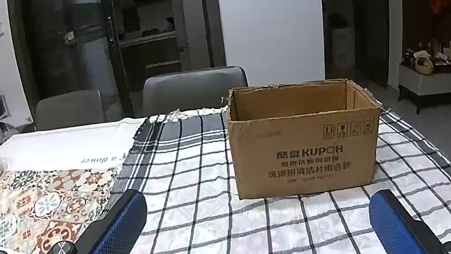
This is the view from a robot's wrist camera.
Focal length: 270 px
**From this photo, how wide is the cardboard box at [298, 138] in cm?**
22.4

